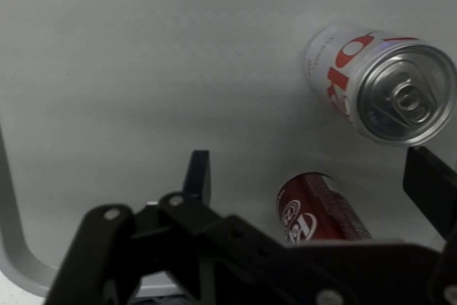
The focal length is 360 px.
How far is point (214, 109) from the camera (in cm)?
28.5
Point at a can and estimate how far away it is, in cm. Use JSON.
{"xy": [385, 76], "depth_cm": 18.0}
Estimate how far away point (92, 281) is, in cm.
8.0
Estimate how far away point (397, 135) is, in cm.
19.1
